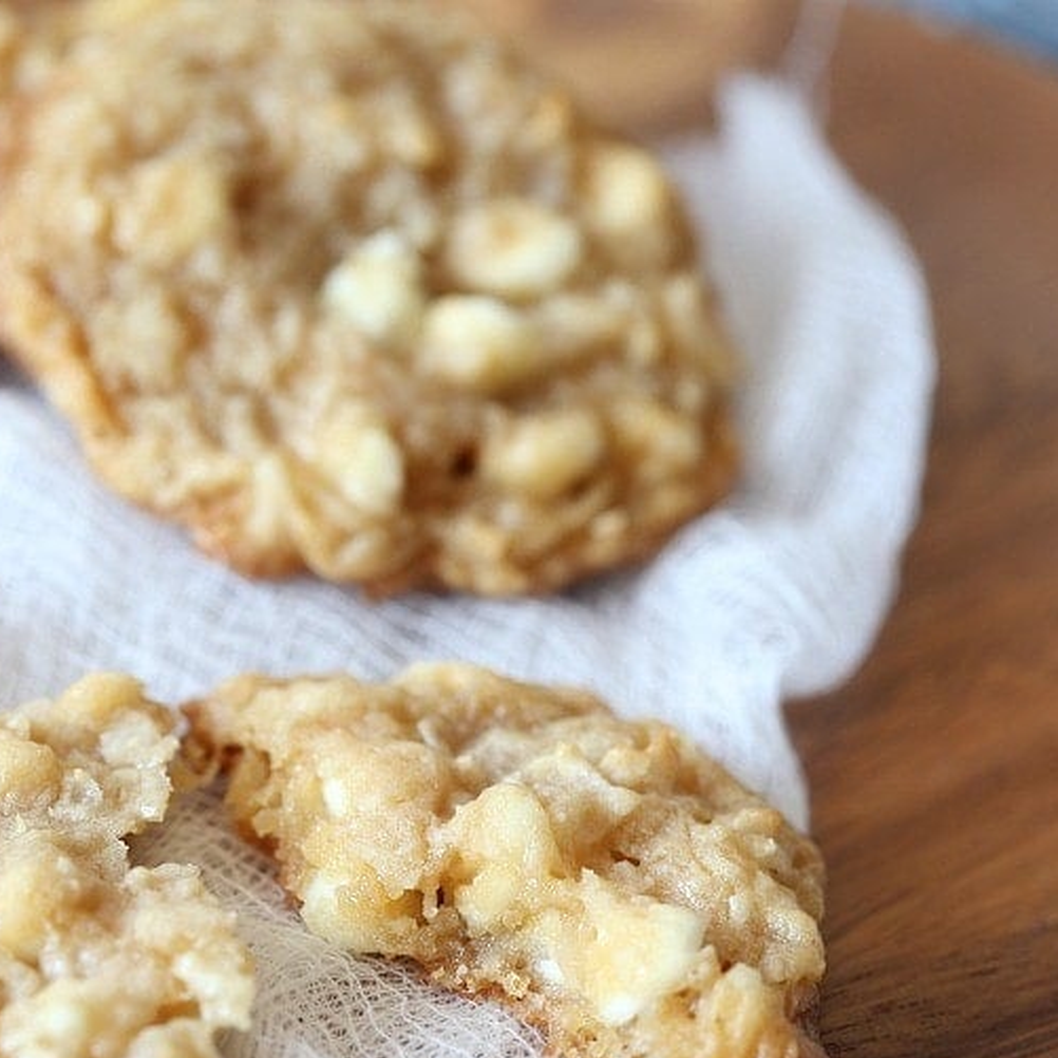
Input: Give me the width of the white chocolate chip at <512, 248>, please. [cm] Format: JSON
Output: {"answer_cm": 1.3}
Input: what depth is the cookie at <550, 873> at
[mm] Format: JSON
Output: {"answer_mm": 240}
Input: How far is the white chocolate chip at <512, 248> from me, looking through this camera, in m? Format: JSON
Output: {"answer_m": 0.291}
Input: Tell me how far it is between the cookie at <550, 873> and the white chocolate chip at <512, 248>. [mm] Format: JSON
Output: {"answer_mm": 79}
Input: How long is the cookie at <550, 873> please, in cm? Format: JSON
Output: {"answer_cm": 5.7}
